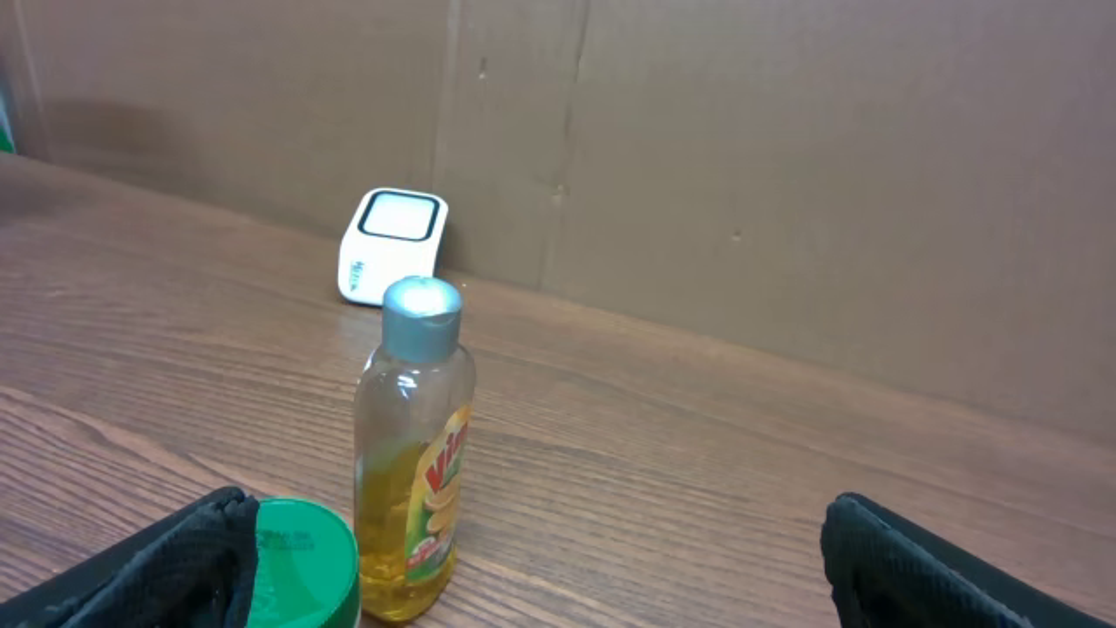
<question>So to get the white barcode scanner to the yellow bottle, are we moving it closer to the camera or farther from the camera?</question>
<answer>closer</answer>
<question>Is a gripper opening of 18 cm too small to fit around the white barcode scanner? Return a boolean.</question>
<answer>false</answer>
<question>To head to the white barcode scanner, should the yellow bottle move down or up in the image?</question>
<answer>up</answer>
